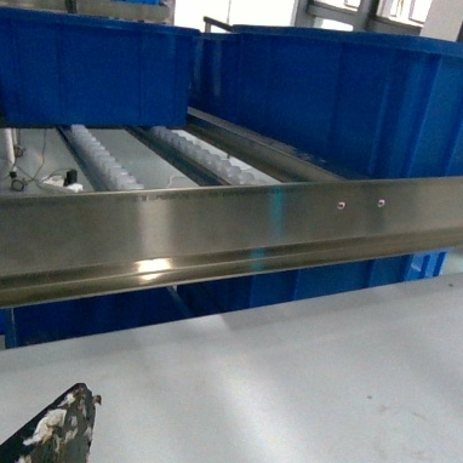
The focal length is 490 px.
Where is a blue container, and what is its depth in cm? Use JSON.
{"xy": [67, 69], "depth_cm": 79.5}
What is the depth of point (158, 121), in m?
0.906
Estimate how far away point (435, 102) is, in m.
0.568
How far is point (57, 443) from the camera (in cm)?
8.2
